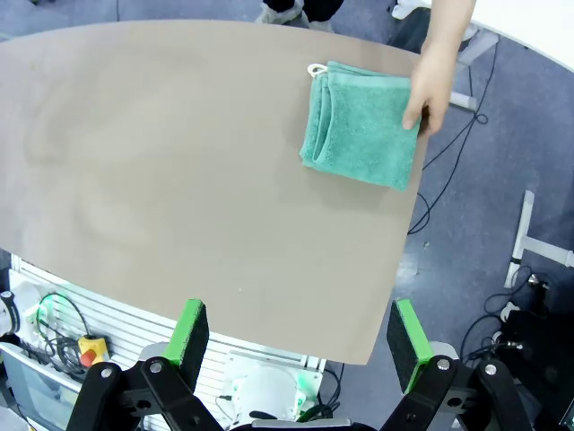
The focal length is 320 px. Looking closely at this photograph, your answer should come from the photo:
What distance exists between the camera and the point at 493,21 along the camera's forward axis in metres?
0.484

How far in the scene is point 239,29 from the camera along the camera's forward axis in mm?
532

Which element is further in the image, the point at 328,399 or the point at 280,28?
the point at 328,399

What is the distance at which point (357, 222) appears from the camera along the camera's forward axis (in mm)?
555

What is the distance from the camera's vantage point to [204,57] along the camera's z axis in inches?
21.39

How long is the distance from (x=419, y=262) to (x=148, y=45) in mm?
1369

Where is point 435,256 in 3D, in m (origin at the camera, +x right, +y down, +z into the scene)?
(0.691, 0.154, 1.419)

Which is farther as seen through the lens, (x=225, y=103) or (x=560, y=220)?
(x=560, y=220)

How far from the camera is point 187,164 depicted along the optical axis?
57.1 centimetres

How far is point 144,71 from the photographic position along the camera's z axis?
1.825 ft

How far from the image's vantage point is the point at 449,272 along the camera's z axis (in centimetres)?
142.1

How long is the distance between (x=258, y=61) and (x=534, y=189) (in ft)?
5.005

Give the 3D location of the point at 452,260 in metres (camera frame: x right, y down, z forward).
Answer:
(0.784, 0.178, 1.413)

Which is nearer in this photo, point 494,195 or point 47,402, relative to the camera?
point 47,402

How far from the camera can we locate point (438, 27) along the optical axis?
37.4cm

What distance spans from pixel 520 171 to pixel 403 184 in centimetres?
127.7

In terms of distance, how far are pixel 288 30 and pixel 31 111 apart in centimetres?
64.7

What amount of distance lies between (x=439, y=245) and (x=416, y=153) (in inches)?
40.53

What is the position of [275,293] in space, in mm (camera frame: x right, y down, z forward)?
(-23, 127, 586)

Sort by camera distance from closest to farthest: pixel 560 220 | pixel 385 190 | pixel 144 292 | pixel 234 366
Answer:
1. pixel 385 190
2. pixel 144 292
3. pixel 234 366
4. pixel 560 220

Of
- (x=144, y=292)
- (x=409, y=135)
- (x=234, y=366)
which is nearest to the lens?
(x=409, y=135)

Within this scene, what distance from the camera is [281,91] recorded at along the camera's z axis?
539 mm

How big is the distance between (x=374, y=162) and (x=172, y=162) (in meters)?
0.361
